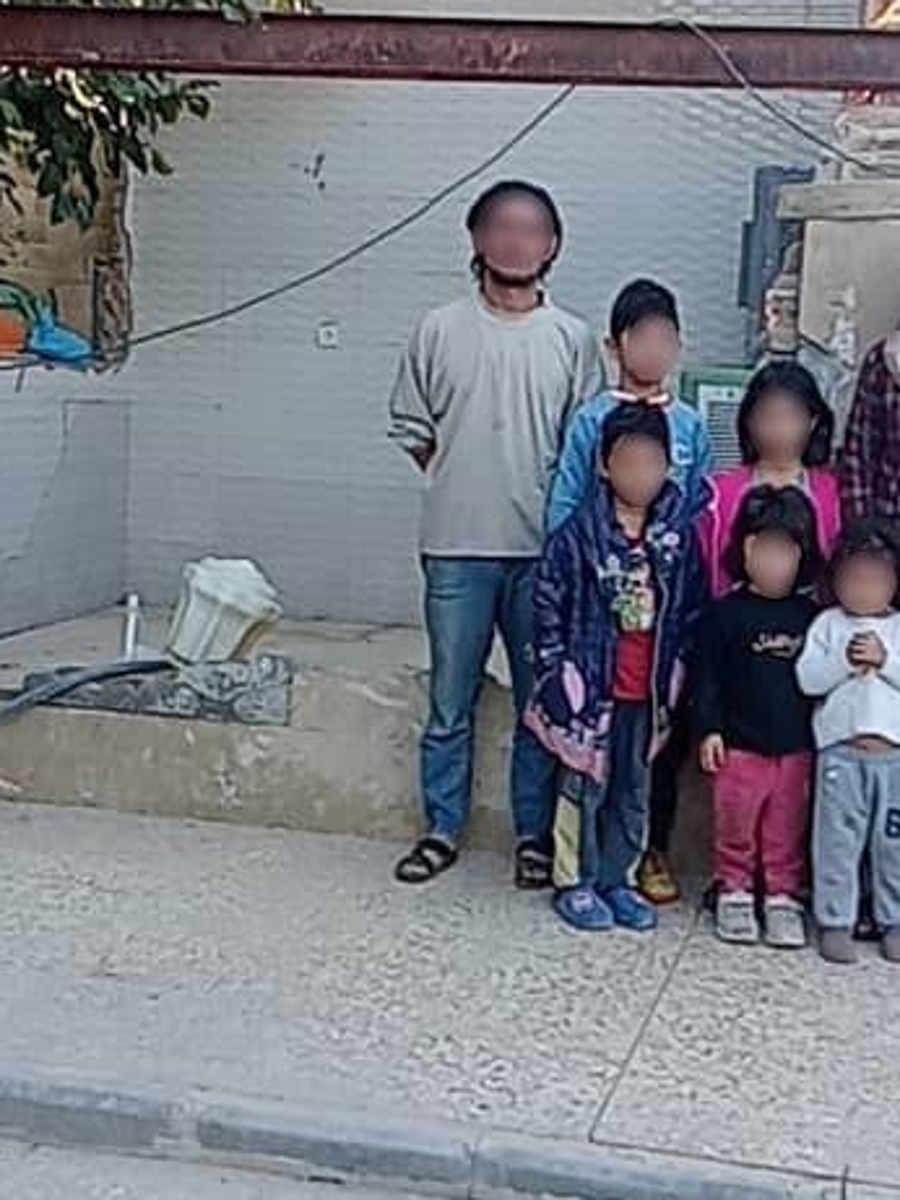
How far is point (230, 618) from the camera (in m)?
5.36
